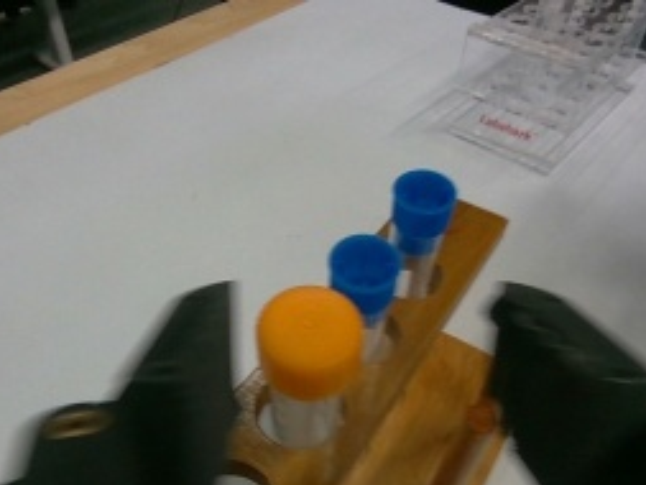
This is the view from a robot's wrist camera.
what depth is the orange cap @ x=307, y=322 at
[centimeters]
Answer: 10.6 cm
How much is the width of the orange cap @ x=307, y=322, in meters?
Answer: 0.019 m
